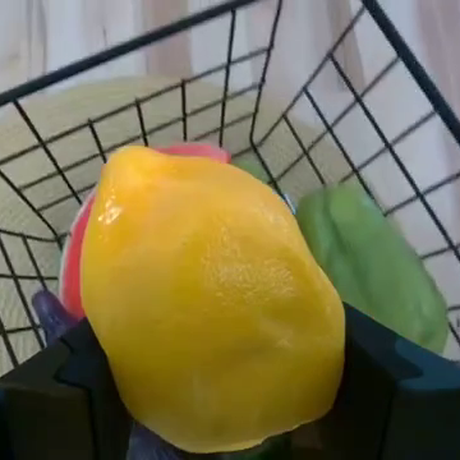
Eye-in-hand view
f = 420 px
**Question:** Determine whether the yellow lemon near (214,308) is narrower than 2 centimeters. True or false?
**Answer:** False.

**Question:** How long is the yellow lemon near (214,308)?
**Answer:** 6.2 centimeters.

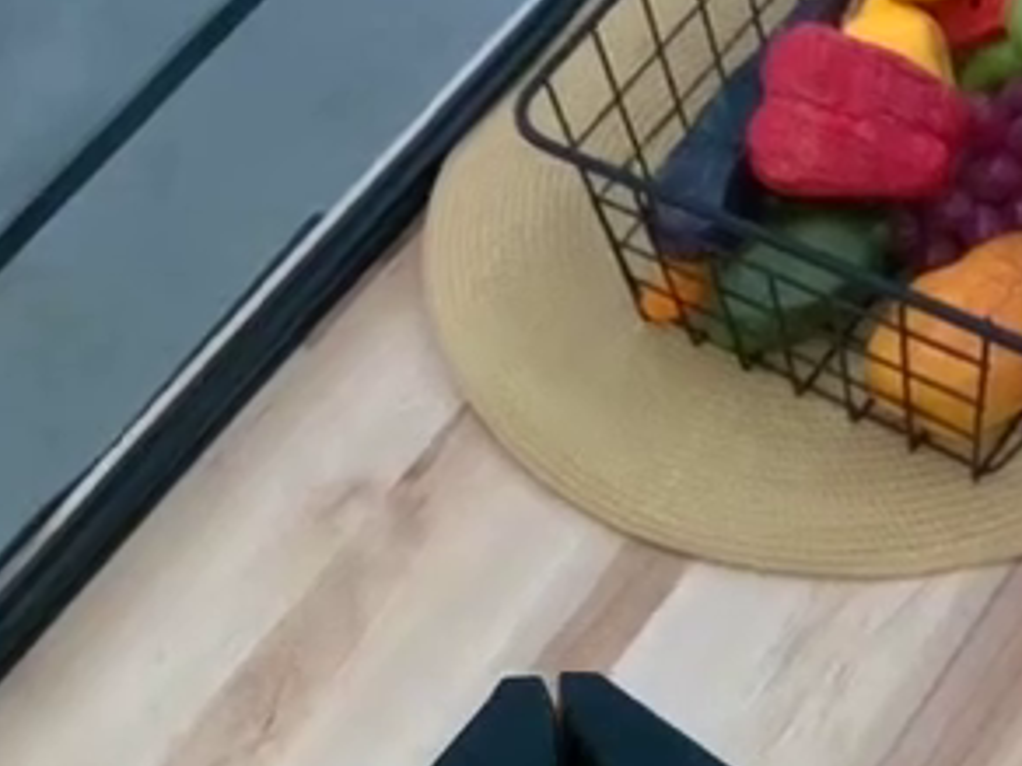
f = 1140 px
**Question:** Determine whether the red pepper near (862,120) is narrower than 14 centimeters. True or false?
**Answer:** True.

